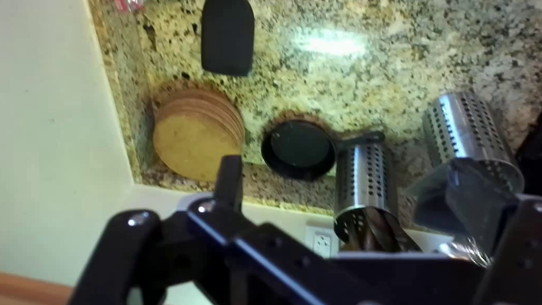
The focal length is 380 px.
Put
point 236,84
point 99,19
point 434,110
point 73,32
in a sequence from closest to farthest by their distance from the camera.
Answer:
point 73,32
point 99,19
point 434,110
point 236,84

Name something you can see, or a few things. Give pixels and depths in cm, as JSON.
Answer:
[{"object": "spatula", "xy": [227, 31], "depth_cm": 68.0}, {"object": "small black pan", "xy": [300, 149], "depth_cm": 83.2}]

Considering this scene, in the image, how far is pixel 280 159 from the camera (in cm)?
86.0

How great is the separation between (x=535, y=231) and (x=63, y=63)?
0.610 m

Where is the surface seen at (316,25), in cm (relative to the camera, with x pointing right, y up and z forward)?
(7.9, 21.9, 65.6)

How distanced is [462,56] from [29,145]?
685mm

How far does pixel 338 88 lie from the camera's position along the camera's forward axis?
2.398ft

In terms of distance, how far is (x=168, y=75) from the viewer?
2.554 feet

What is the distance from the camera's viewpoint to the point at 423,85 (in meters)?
0.698

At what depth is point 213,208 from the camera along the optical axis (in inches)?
4.54

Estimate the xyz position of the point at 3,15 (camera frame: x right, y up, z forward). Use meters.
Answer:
(-0.310, 0.159, 0.446)

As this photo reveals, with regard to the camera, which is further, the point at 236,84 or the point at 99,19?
the point at 236,84

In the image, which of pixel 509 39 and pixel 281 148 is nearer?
pixel 509 39

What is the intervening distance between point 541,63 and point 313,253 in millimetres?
724

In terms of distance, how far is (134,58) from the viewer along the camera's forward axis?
28.32 inches

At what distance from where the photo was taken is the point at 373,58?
0.679 m

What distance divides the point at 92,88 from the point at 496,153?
2.118 ft

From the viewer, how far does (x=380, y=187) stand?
0.698 metres
